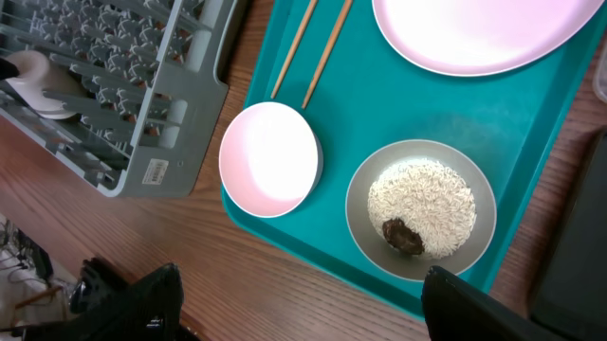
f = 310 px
[INFO] Wrist image vertical direction from the gripper axis for the thin wooden chopstick located at (338, 26): up
[INFO] finger alignment to the teal tray located at (384, 102): right 8.4 centimetres, up 0.3 centimetres
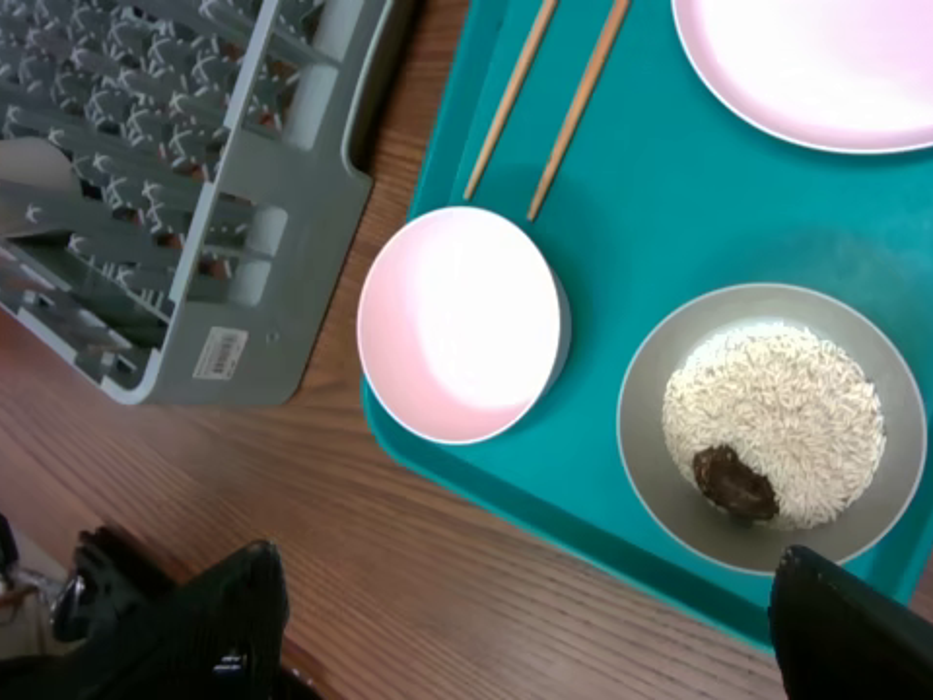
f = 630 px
[INFO] Wrist image vertical direction from the gripper axis for the thin wooden chopstick located at (551, 168): up
[INFO] finger alignment to the teal tray located at (696, 207): right 8.4 centimetres, up 0.5 centimetres
